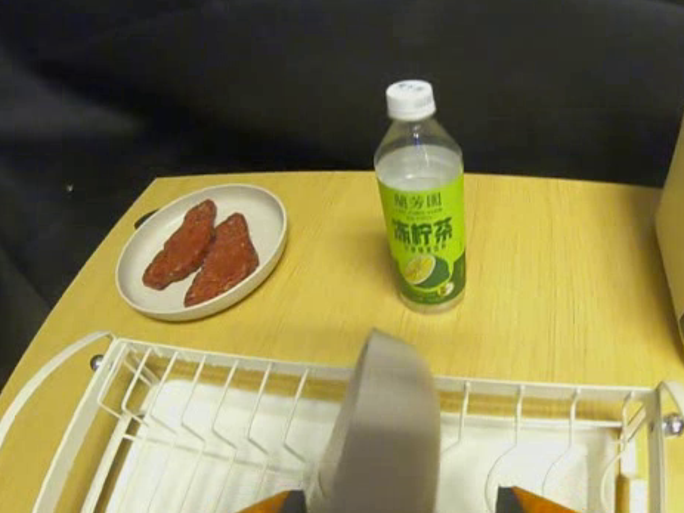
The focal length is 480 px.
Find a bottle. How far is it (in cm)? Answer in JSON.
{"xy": [423, 157], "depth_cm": 29.8}
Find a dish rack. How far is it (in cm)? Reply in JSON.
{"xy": [198, 427], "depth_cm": 35.4}
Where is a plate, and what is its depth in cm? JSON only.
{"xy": [238, 198], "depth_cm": 54.2}
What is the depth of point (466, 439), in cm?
32.7
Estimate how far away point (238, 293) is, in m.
0.431
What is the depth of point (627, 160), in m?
0.557
